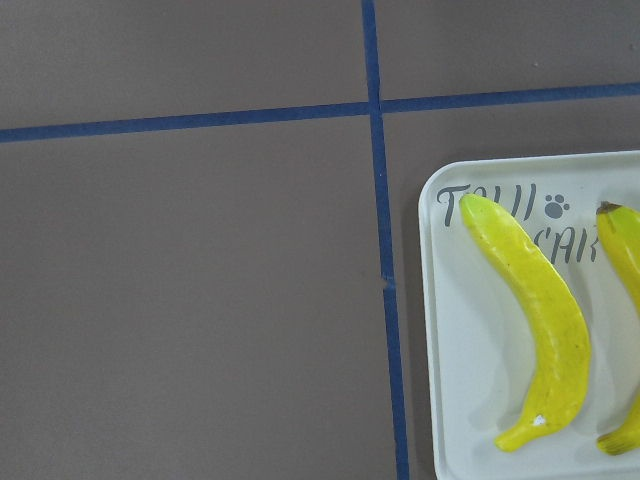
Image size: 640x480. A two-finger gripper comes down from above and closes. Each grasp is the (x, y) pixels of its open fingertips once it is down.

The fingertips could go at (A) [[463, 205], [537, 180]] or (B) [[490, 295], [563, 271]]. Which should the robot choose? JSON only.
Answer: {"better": "B", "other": "finger_hits_object"}

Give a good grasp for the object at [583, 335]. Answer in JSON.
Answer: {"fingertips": [[506, 322], [582, 307]]}

